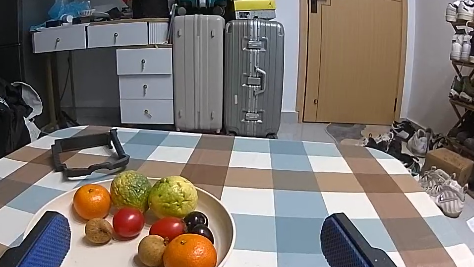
For this photo, is the small brown fruit at (152, 246) or the red tomato at (127, 222) closer to the camera?
1) the red tomato 2) the small brown fruit
2)
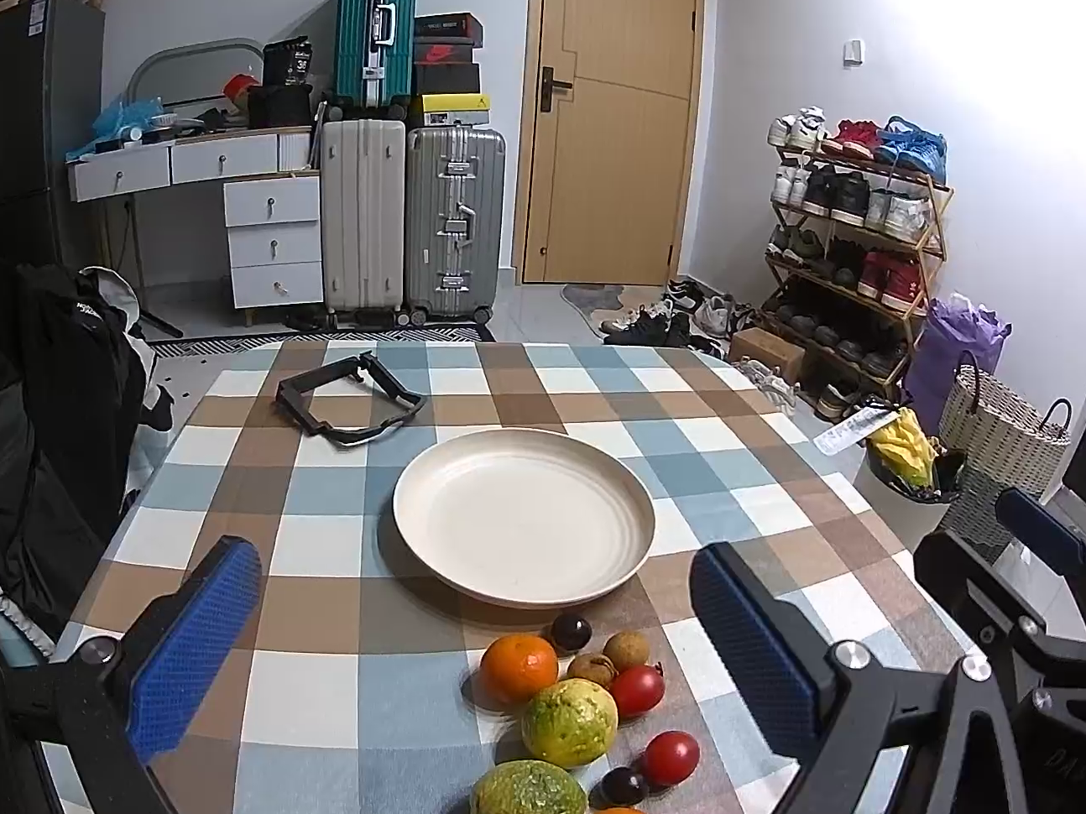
For this photo, is the orange at (517, 666) or the white plate closer to the camera?
1) the orange 2) the white plate
1)
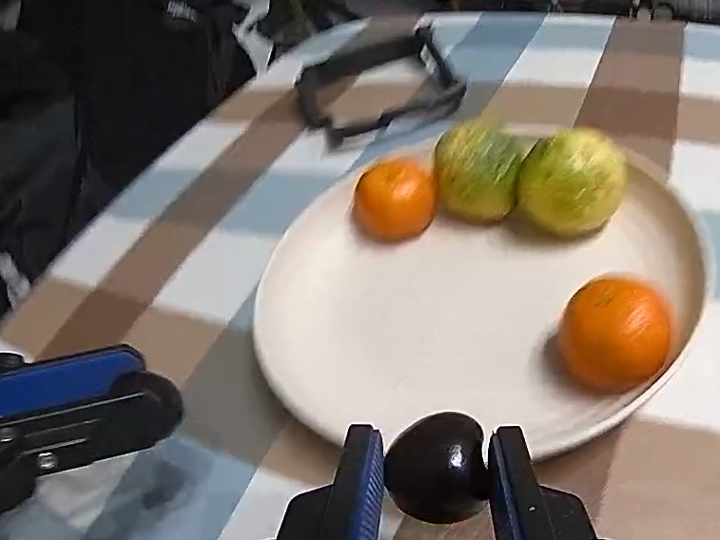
For this photo, is the orange at (613, 331) or the plate closer to the camera?
1) the orange 2) the plate
1)
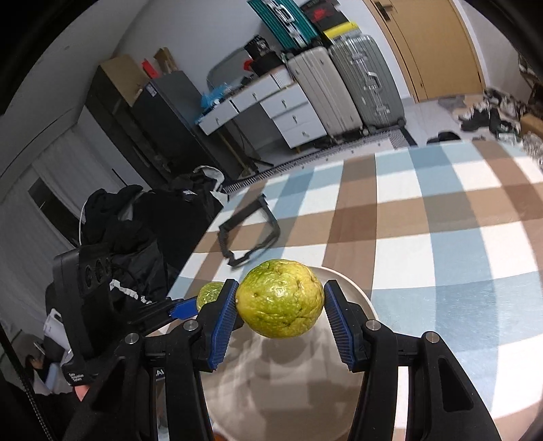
For this photo, is the guava at (280, 299) or the plate closer to the camera?
1) the plate 2) the guava
2)
